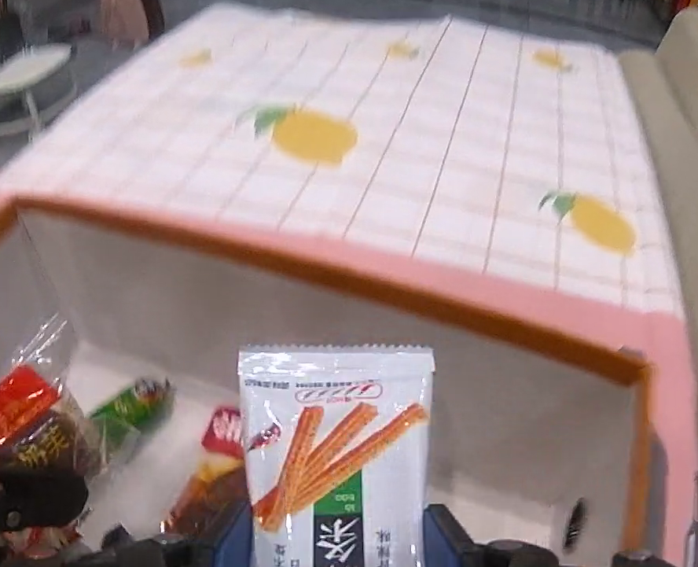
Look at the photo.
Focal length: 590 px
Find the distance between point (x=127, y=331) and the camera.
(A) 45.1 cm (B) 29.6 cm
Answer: (B)
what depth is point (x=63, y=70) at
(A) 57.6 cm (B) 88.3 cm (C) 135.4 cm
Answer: (C)
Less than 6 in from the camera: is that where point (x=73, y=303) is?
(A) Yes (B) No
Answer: (B)
